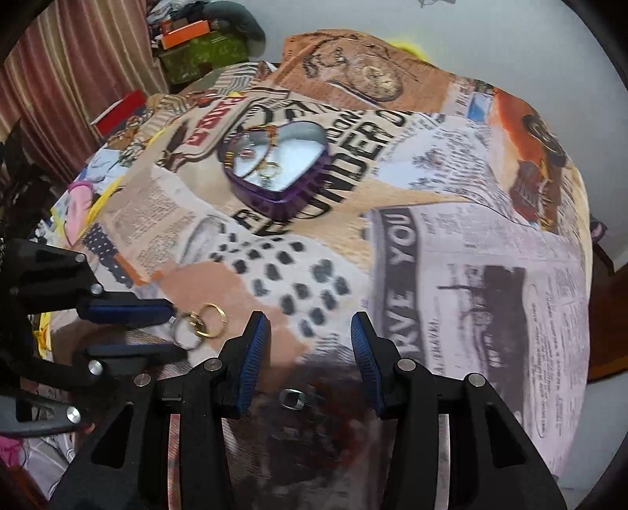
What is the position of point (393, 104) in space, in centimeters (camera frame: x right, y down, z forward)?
(17.2, -30.6, 38.7)

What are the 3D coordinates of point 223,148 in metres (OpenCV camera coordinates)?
(-0.096, -0.128, 0.247)

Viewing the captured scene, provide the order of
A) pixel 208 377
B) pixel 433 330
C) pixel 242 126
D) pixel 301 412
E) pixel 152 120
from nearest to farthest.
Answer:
pixel 208 377, pixel 301 412, pixel 433 330, pixel 242 126, pixel 152 120

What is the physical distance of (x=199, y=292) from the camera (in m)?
0.13

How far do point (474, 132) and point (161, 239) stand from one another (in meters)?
0.41

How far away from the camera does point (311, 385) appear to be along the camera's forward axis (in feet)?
0.34

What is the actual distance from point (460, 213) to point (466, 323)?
8.1 cm

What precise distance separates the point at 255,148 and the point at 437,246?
0.586 feet

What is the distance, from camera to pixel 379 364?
0.259 feet

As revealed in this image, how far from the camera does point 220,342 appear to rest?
4.49 inches

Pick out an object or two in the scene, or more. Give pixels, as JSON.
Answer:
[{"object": "small ring", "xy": [292, 399]}]

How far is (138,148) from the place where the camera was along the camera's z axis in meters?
0.55

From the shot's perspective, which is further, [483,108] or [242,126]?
[483,108]

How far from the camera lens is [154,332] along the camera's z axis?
115 mm

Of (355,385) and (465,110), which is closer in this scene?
(355,385)

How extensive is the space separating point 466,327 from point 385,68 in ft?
1.77

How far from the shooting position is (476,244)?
0.465 ft

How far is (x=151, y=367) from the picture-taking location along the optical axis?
0.10 m
